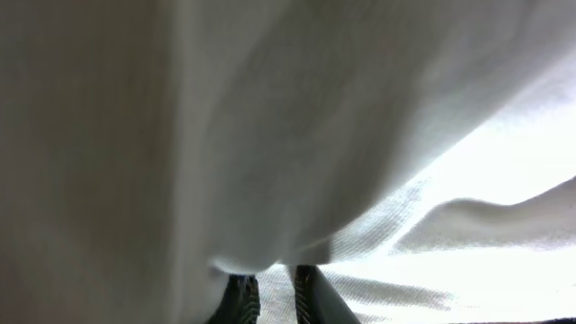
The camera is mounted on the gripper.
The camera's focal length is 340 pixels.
range to the spot at pixel (300, 92): 68 mm
camera-to-spot at pixel (387, 81) distance: 72 mm
lens-to-spot at pixel (383, 102) distance: 76 mm
lens-to-spot at pixel (373, 213) distance: 95 mm
camera range to the spot at pixel (354, 115): 75 mm
range to the spot at pixel (276, 154): 76 mm
camera depth of the spot at pixel (393, 68): 71 mm
Distance (the spot at pixel (354, 115), the spot at pixel (393, 68)): 12 mm
